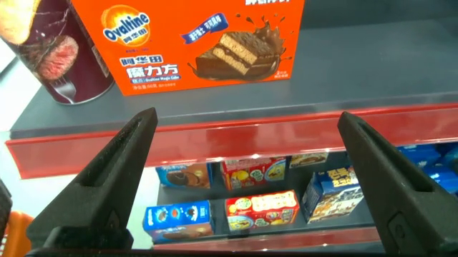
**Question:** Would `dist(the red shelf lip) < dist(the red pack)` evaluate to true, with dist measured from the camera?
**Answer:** Yes.

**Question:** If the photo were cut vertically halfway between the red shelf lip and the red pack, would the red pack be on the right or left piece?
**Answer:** Right.

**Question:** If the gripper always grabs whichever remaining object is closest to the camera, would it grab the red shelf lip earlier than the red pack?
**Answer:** Yes.

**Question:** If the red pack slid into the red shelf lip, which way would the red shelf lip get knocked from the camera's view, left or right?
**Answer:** Left.

